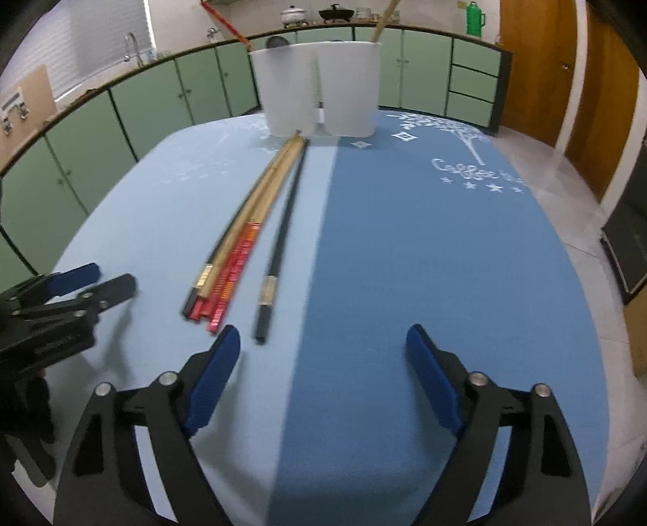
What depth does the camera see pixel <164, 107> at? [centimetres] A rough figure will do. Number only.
109
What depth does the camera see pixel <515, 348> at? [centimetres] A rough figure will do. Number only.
11
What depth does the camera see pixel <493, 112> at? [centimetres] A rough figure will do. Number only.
134
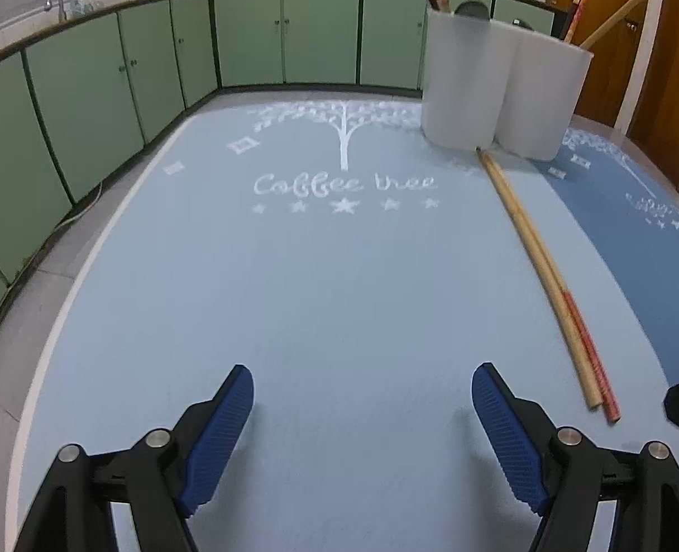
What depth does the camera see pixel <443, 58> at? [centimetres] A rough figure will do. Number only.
23
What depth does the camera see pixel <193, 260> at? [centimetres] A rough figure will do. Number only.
19
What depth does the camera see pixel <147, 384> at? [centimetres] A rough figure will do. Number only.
13
